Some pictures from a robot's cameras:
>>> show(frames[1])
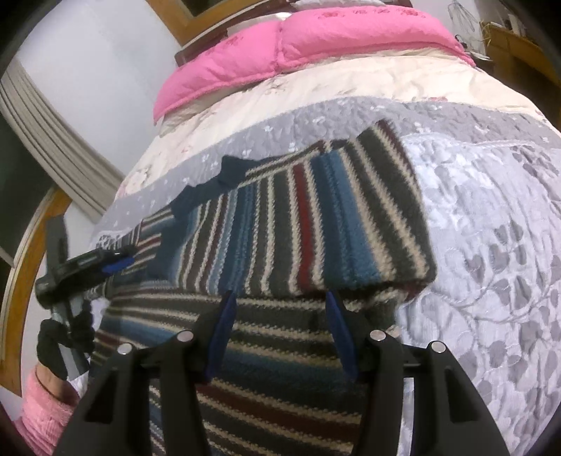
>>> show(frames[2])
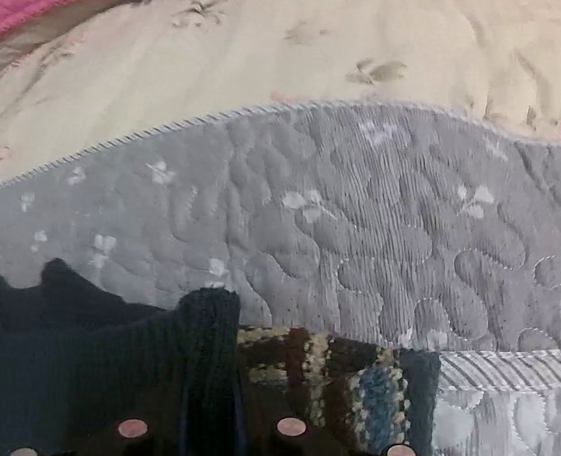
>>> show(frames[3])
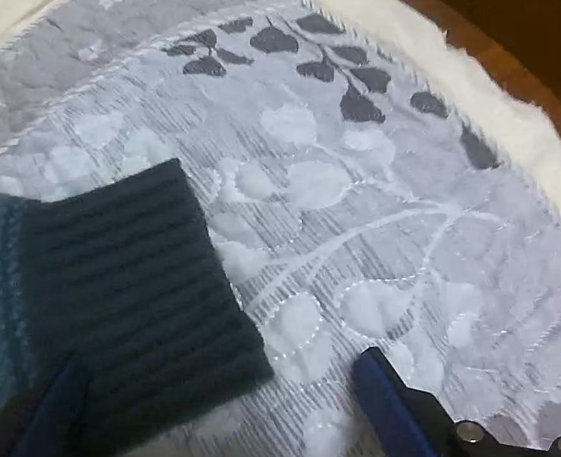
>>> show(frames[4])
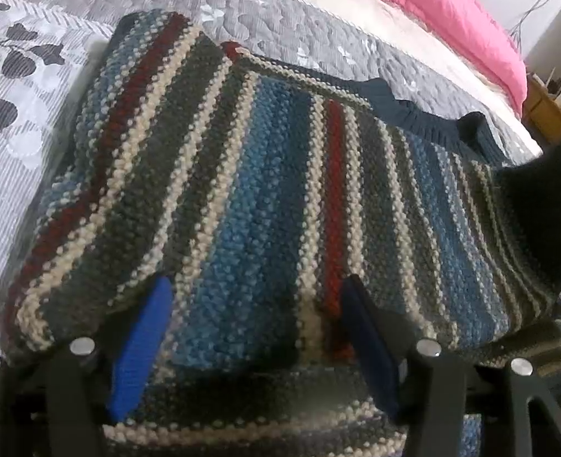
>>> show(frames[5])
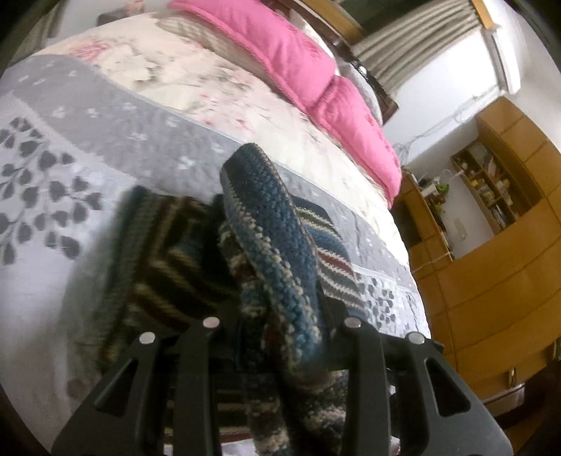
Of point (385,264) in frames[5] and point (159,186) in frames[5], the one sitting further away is point (385,264) in frames[5].
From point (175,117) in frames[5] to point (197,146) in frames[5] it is 0.07 m.
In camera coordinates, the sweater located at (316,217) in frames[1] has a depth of 0.19 m.
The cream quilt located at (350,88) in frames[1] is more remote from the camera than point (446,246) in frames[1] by 0.21 m.
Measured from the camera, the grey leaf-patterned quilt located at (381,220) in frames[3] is 0.14 m away.
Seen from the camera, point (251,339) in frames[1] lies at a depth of 0.17 m.
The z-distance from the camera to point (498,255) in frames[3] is 0.14 m.
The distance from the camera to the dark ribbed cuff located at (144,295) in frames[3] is 0.11 m.
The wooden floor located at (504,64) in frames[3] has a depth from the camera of 1.06 m.
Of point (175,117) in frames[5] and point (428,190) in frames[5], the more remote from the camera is point (428,190) in frames[5].
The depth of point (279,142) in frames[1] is 0.30 m.
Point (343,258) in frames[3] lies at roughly 0.13 m from the camera.
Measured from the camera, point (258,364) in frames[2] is 0.13 m away.
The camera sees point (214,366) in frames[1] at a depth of 0.07 m.
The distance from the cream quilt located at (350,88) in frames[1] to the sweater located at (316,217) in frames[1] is 0.34 m.
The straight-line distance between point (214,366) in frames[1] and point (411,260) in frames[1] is 0.12 m.
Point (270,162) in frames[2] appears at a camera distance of 0.20 m.
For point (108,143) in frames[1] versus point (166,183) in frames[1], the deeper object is point (108,143) in frames[1].
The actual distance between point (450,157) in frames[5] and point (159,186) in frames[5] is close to 2.96 m.
